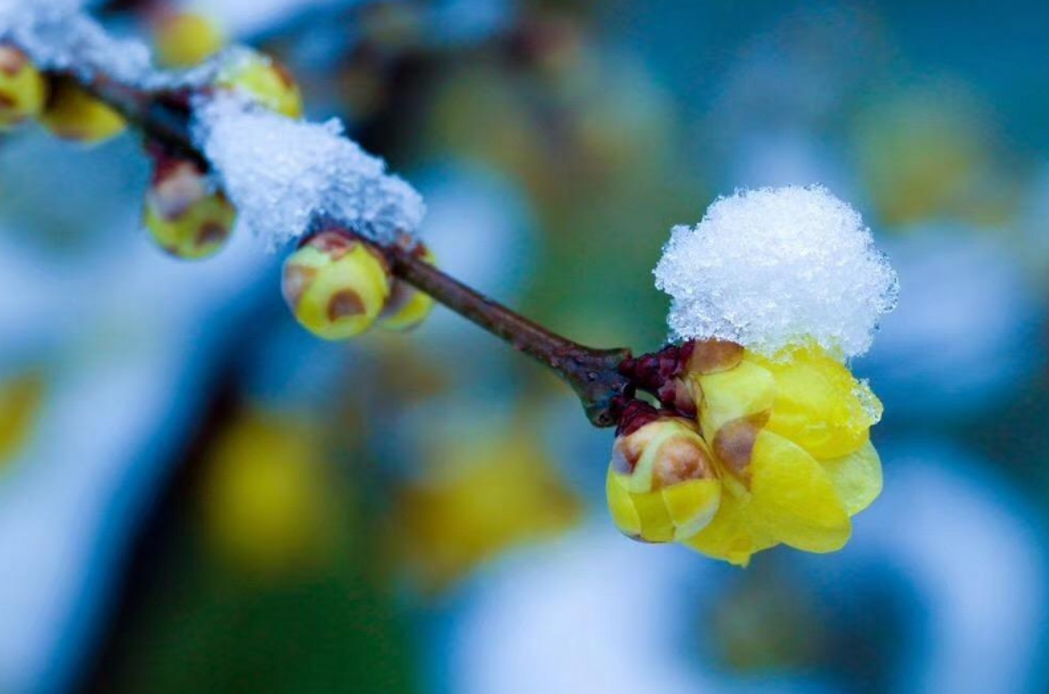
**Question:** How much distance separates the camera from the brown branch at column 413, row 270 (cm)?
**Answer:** Roughly 12.9 centimeters from the viewpoint.

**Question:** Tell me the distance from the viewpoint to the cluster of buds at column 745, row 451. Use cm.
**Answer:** The depth is 11.3 centimeters.

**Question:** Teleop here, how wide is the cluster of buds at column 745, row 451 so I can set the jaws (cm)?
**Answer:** 1.8 centimeters

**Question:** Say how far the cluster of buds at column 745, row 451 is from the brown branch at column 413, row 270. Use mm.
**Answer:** The distance is about 32 millimeters.

